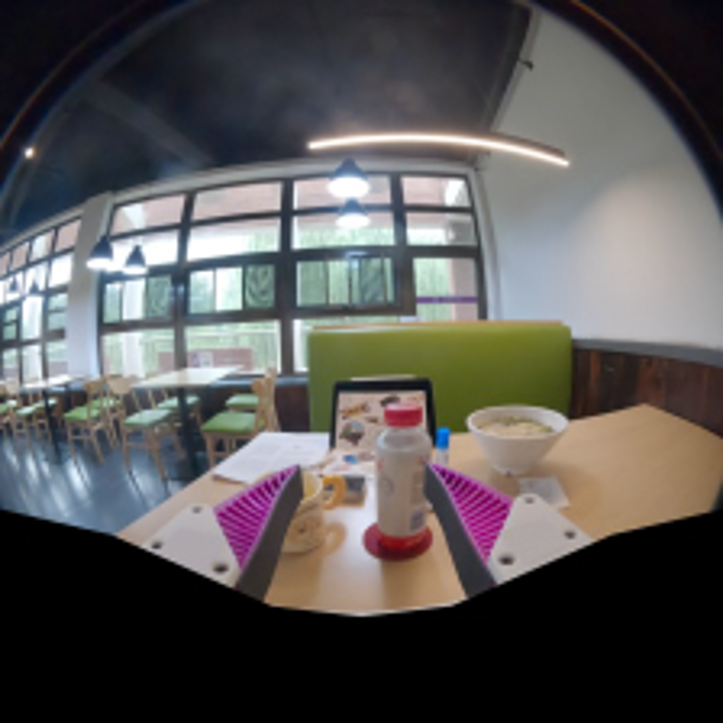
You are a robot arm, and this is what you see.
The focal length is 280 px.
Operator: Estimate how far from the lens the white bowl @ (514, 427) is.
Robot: ~0.47 meters
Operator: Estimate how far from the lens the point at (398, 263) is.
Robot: ~2.81 meters
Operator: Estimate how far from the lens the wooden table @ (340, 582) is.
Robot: ~0.22 meters
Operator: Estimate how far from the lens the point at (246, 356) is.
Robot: ~2.90 meters
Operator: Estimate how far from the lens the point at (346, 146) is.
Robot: ~2.47 meters
